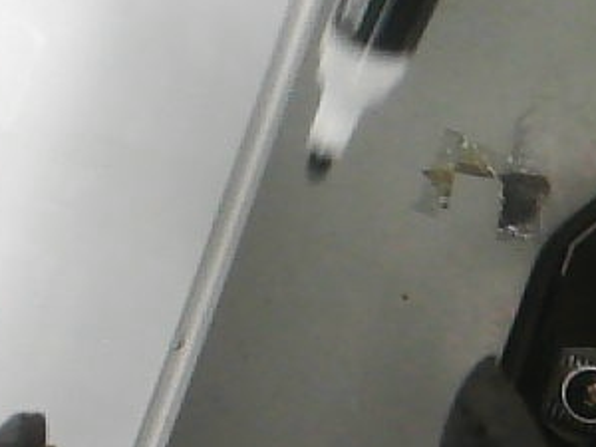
How much distance separates the camera from the spot at (46, 94)? Measure in cm.

about 34.7 cm

Which is nearest the camera out of the spot at (18, 94) and the spot at (465, 277)?

the spot at (18, 94)

Please report the distance between the lens and the spot at (265, 140). Measure in cm.

about 42.9 cm

Estimate the true distance between the spot at (18, 94) and the spot at (265, 140). Measure in cm.

about 12.3 cm

Quick one: depth of the spot at (537, 267)? Measure in cm.

about 106.1 cm

Which sits further from the lens, the spot at (155, 217) or the spot at (354, 267)?

the spot at (354, 267)

Can you measure the spot at (46, 94) to the spot at (537, 267)? Measure in cm.

about 80.0 cm

